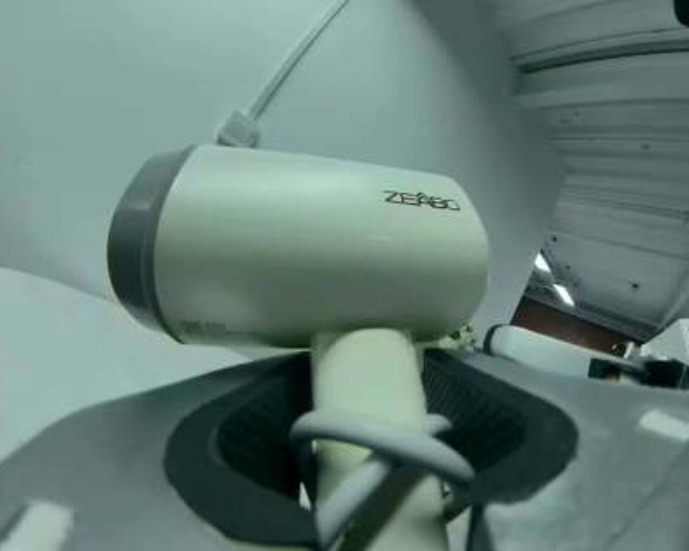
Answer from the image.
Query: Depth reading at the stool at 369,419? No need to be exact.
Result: stool not visible
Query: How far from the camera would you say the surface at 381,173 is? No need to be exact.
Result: ~0.10 meters
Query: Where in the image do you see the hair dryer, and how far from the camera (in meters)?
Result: 314,247, 0.09 meters
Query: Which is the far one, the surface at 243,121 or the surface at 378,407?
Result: the surface at 243,121
